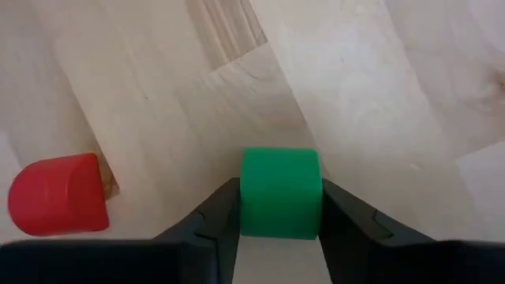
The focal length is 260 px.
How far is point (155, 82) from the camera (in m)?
0.106
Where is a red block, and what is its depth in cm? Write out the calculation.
Pixel: (57, 196)
Edge pixels: (49, 159), (61, 233)
Apparent size = √((61 - 49)² + (233 - 159)²) = 75 px
True size ≈ 3.1 cm
Depth = focal length · true size / apparent size = 260 · 3.1 / 75 = 10.7 cm
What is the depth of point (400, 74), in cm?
9.6
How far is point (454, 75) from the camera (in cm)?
9.4
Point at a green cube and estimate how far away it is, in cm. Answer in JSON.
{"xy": [281, 193], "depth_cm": 8.7}
